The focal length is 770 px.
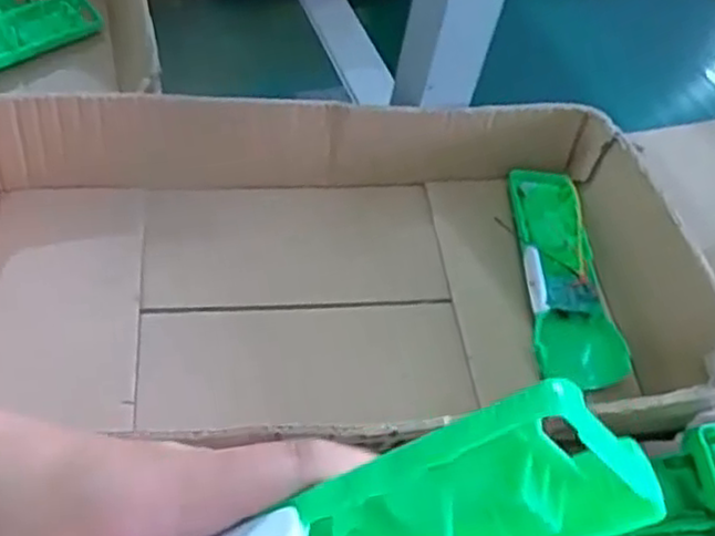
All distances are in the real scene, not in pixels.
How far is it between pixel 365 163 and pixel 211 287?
0.466 feet

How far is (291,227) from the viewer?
0.528m

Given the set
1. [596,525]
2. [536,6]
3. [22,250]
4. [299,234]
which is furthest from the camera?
[536,6]

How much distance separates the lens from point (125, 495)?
207 mm

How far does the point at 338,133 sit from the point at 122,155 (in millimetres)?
146

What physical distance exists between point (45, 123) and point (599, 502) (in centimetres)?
40.6

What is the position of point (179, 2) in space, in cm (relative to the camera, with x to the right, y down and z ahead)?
(-15.8, -23.6, 67.0)

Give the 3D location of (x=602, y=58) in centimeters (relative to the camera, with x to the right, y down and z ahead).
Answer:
(38.8, -33.8, 129.8)

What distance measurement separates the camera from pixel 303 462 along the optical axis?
217 mm

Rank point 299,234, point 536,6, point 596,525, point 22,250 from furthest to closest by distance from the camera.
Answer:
point 536,6
point 299,234
point 22,250
point 596,525

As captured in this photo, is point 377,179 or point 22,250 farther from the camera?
point 377,179

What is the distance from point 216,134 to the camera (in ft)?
1.662

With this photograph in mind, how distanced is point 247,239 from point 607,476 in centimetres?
36.0

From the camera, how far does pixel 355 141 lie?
0.530 meters

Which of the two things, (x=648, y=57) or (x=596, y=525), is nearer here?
(x=596, y=525)

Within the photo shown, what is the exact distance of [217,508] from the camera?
0.213m

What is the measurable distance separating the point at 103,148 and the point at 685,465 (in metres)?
0.391

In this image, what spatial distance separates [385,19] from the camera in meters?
0.753

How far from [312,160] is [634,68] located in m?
0.942

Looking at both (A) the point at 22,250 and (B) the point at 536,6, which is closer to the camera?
(A) the point at 22,250

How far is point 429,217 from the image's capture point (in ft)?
1.794

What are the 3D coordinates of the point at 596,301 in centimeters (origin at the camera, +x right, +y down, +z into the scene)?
(13.9, 2.0, 48.1)

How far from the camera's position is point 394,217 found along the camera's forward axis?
545mm
